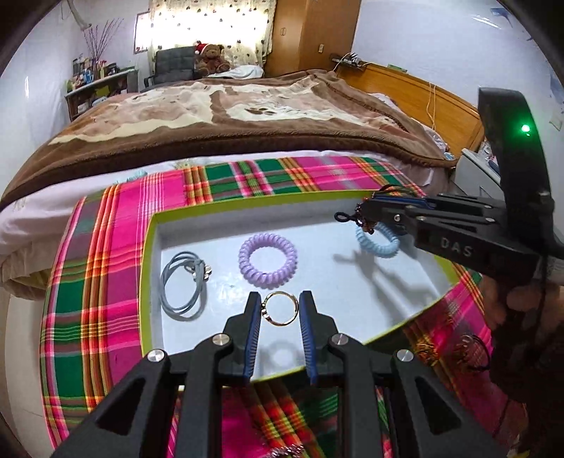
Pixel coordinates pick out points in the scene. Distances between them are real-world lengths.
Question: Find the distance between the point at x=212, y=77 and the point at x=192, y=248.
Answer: ~2.178 m.

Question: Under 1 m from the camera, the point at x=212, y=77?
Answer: No.

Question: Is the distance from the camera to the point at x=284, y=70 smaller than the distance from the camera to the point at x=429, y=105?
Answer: No.

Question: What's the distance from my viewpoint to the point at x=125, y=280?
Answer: ~0.157 m.

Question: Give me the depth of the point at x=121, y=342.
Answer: ~0.121 m.

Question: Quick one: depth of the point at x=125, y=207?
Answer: ~0.214 m.

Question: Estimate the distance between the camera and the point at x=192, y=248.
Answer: ~0.190 m.

